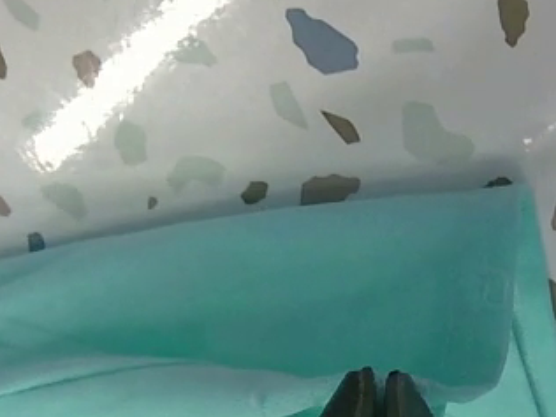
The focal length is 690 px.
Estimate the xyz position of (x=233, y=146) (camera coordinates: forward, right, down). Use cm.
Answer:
(21.2, -1.3, -1.8)

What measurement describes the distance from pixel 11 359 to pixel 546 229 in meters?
0.21

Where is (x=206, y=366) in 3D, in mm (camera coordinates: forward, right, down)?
(254, -26, 58)

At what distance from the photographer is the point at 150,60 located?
20.7 cm

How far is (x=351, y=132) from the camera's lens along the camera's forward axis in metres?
0.20

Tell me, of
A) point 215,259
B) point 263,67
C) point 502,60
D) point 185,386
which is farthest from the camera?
point 185,386

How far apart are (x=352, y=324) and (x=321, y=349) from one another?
0.054 ft

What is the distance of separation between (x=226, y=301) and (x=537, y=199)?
110mm

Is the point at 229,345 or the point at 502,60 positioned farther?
the point at 229,345

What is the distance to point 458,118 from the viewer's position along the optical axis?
0.19 m

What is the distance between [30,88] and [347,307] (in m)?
0.12

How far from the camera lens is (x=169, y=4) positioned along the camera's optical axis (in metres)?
0.20

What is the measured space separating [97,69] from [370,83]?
0.08 m

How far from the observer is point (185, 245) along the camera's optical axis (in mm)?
231

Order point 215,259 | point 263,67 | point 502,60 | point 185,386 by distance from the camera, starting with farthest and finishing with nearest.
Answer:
point 185,386, point 215,259, point 263,67, point 502,60

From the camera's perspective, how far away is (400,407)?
11.4cm

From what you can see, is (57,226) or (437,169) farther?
(57,226)

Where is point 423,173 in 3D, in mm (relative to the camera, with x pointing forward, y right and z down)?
(197, 41, -10)

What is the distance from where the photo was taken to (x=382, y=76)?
0.19m

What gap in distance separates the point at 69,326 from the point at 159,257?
54 mm

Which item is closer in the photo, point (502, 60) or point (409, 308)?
point (502, 60)

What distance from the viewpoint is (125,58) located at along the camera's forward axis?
8.25 inches

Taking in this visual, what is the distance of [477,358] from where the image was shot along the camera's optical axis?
210 millimetres
